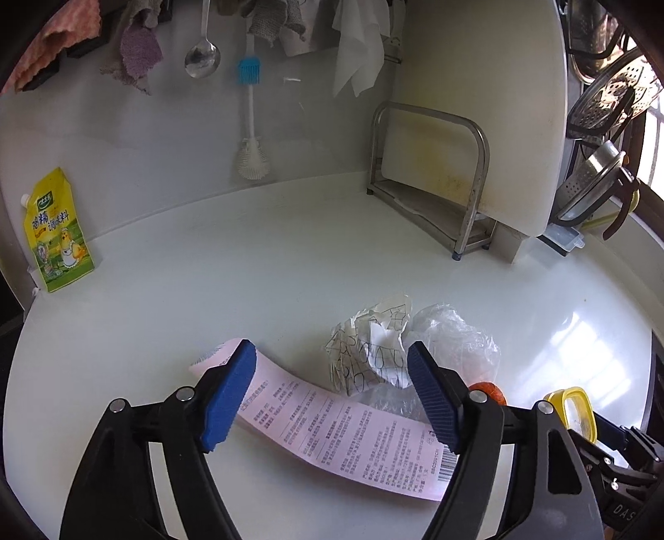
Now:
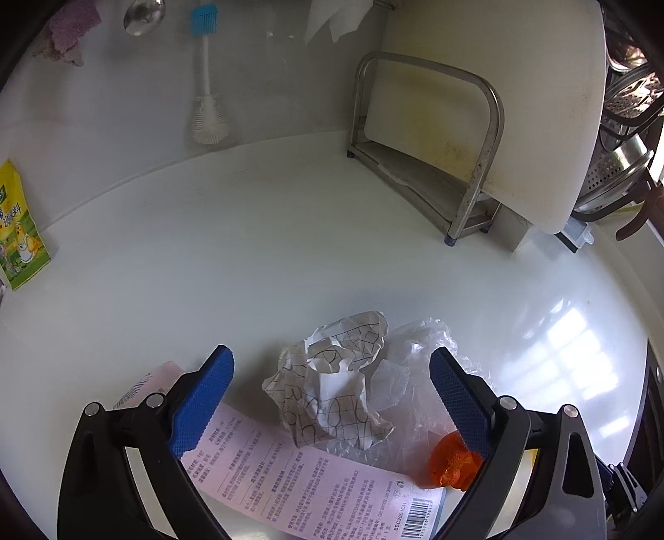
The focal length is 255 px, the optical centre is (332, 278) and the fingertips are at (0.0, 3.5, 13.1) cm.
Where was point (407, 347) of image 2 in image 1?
[427, 322]
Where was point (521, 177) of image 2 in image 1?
[506, 196]
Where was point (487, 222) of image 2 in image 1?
[487, 239]
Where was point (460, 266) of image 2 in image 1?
[467, 276]
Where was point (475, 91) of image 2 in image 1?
[466, 131]
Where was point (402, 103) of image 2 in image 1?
[411, 145]
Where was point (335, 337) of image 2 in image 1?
[374, 313]
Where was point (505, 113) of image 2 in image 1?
[490, 146]
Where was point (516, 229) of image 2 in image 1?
[512, 243]
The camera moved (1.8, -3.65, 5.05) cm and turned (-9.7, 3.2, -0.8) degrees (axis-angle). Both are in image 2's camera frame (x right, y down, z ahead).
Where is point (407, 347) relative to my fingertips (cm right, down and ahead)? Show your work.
Match in image 1: (427, 322)
Lens distortion: small
With the camera's turn undone = (427, 322) rotated by (9.7, -3.2, 0.8) degrees = (410, 279)
Shift in y = 279 − 347 = -68 px
Pixels from centre = 279 − 278 = 1 px
Depth = (focal length × move down − pixels from centre × move ahead) / shift = (255 × (-3.65) − 1 × 5.05) / (-68) = (-930.75 − 5.05) / (-68) = -935.8 / (-68) = 13.8 cm
Right of the camera ≈ 4.3 cm
Down from the camera ≈ 4.0 cm
From the fingertips = (right, down, depth) − fingertips = (4.3, 4.0, 13.8) − (0.0, 3.5, 13.1) = (4.3, 0.5, 0.7) cm
Between the fingers? maybe
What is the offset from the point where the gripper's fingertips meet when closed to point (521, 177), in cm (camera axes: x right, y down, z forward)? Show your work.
Match in image 1: (506, 196)
Lens distortion: too large to triangulate
Estimated depth ≈ 15.2 cm
Right of the camera ≈ 15.3 cm
Down from the camera ≈ -8.1 cm
From the fingertips = (right, down, depth) − fingertips = (15.3, -8.1, 15.2) − (0.0, 3.5, 13.1) = (15.3, -11.6, 2.1) cm
Between the fingers? no
